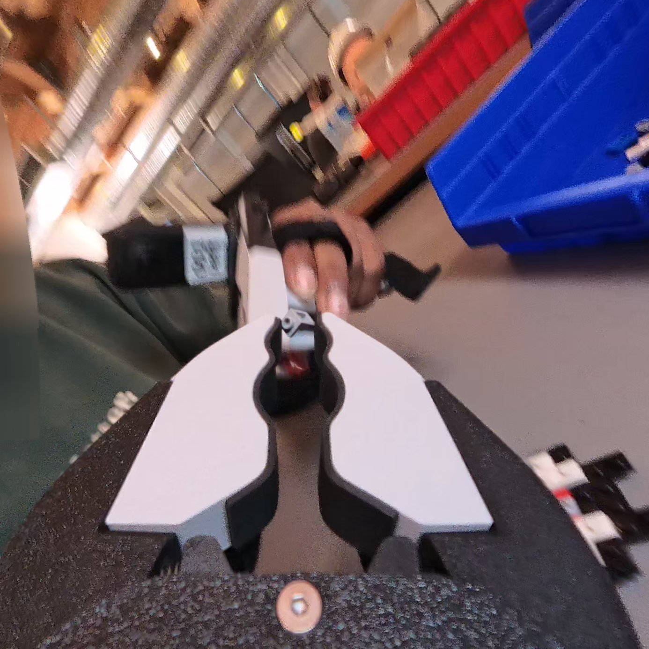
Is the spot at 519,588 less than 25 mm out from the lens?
No.
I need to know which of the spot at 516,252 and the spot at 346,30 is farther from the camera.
spot at 346,30
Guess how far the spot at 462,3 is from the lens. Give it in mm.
895
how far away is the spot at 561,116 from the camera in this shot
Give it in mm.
349
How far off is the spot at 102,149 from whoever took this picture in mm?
4906
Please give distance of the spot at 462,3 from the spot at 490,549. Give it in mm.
1149
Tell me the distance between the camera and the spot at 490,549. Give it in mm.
60
